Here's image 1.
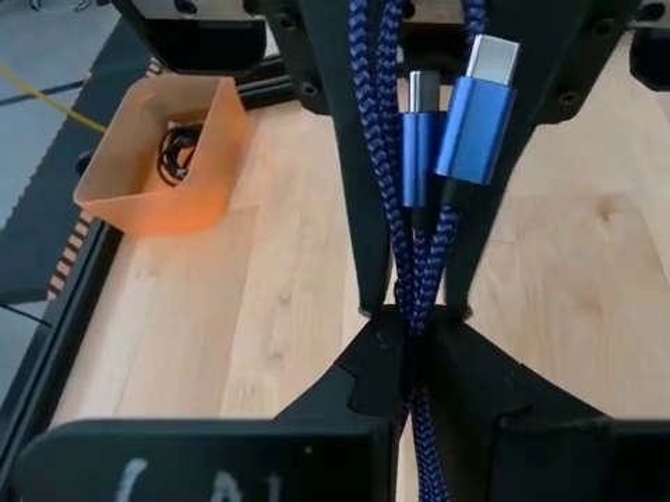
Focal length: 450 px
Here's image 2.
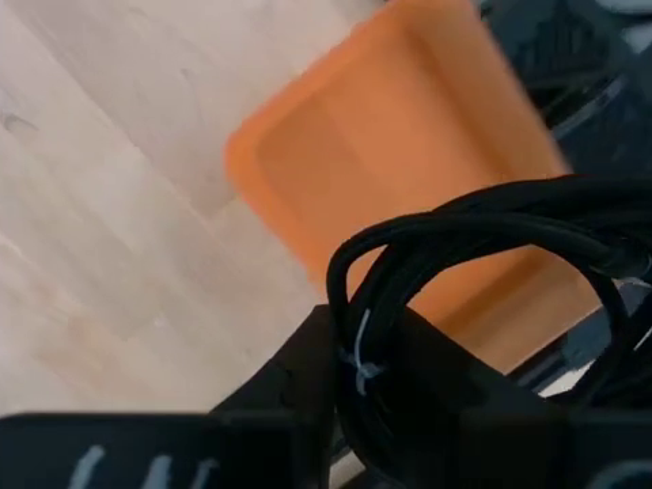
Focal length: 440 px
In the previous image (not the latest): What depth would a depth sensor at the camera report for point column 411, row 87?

approx. 90 millimeters

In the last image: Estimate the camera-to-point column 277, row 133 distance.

approx. 243 millimeters

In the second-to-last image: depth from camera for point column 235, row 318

approx. 390 millimeters

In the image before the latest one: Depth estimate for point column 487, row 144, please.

approx. 83 millimeters

